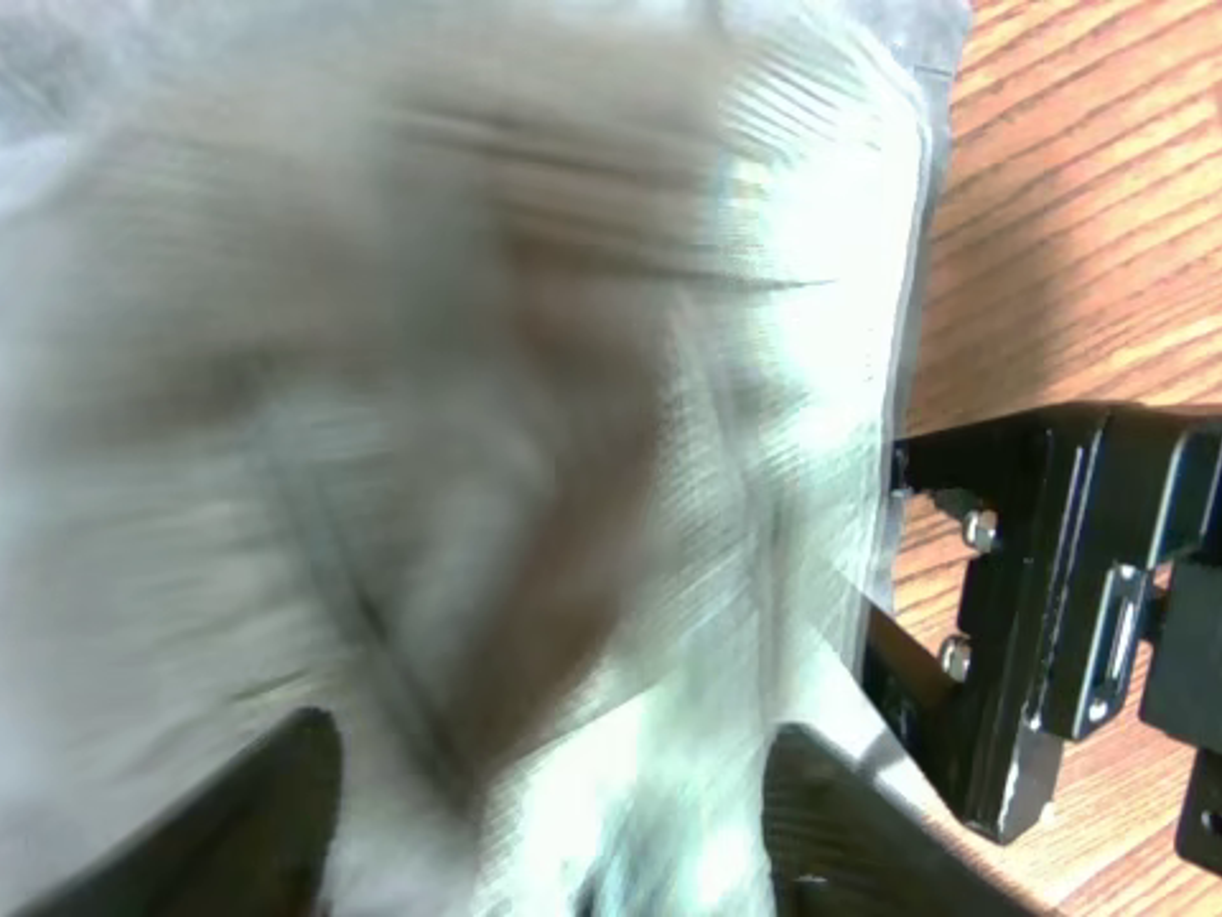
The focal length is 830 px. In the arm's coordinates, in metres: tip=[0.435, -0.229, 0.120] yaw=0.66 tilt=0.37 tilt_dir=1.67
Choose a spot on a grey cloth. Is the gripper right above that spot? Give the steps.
Grey cloth: at (319, 332)
Spot straight below the gripper: (458, 525)
Gap right in the image ≈ -0.033 m
Gap up in the image ≈ 0.049 m
Image right, in the arm's axes = (cos(yaw), sin(yaw)) = (cos(0.66), sin(0.66)) = (0.790, 0.613)
Image up, in the arm's axes = (-sin(yaw), cos(yaw)) = (-0.613, 0.790)
Move = gap right * image right + gap up * image up = -0.033 * (0.790, 0.613) + 0.049 * (-0.613, 0.790) = (-0.056, 0.018) m
Goal = tip + move = (0.435, -0.229) + (-0.056, 0.018) = (0.379, -0.211) m
Length of the move = sqrt((-0.056)^2 + 0.018^2) = 0.059 m
Lined up (within 0.02 m)? 0.059 >= 0.02, so no
